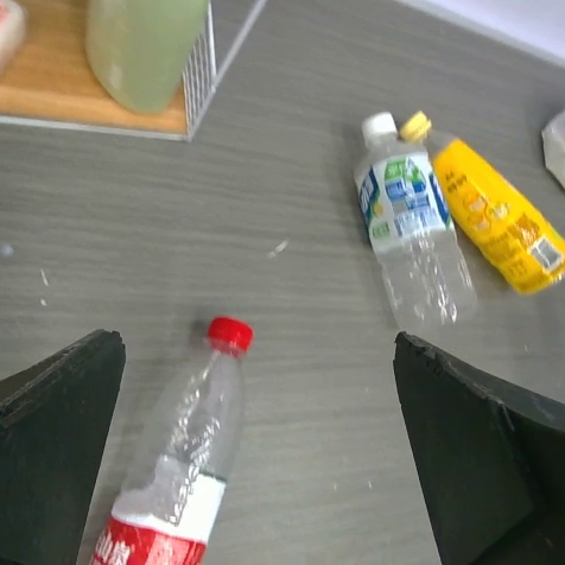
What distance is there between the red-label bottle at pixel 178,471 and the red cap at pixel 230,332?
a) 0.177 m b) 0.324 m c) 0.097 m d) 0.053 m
c) 0.097 m
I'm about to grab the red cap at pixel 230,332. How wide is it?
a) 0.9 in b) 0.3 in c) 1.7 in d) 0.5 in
a) 0.9 in
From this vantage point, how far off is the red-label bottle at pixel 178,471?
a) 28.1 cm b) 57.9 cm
a) 28.1 cm
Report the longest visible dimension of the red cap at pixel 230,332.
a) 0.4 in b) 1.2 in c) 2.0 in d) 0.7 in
b) 1.2 in
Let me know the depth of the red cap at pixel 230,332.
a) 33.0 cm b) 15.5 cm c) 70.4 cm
a) 33.0 cm
